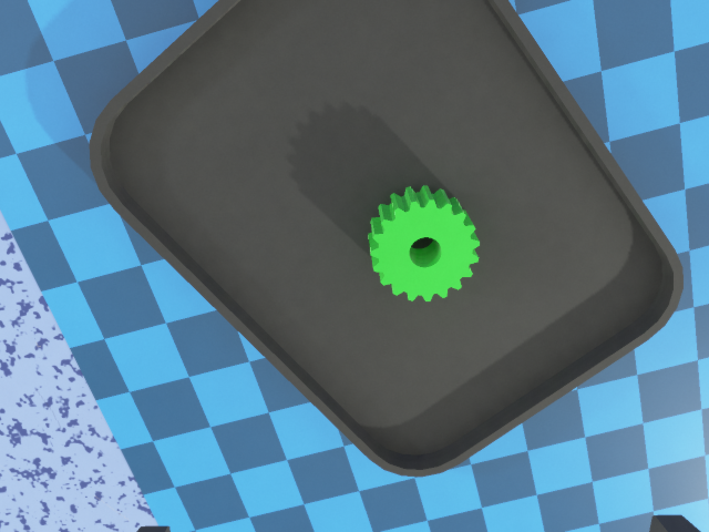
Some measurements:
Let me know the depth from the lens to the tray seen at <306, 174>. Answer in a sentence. The tray seen at <306, 174> appears at a camera distance of 230 mm.
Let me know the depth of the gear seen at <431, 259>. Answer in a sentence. The gear seen at <431, 259> appears at a camera distance of 231 mm.
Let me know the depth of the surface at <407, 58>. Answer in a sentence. The surface at <407, 58> appears at a camera distance of 217 mm.
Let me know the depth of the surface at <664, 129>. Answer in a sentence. The surface at <664, 129> appears at a camera distance of 231 mm.
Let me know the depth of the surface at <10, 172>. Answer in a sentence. The surface at <10, 172> appears at a camera distance of 230 mm.
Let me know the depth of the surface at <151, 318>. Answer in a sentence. The surface at <151, 318> appears at a camera distance of 253 mm.
